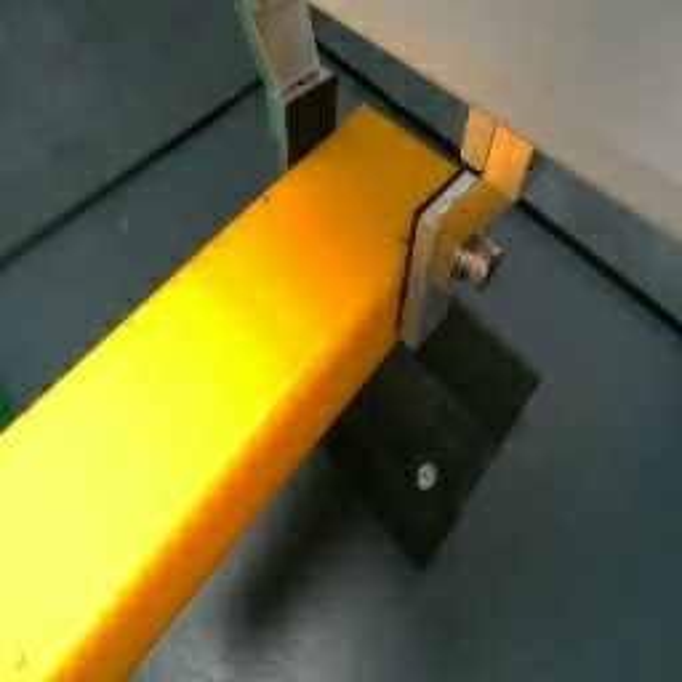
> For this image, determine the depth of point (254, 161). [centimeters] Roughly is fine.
Maybe 37 cm.
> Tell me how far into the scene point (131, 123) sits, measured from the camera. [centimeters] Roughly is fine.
The camera is 35 cm from point (131, 123).
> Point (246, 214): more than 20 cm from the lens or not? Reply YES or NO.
NO
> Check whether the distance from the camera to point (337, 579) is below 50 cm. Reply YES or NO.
YES
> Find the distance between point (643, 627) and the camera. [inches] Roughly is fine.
Looks like 9 in.
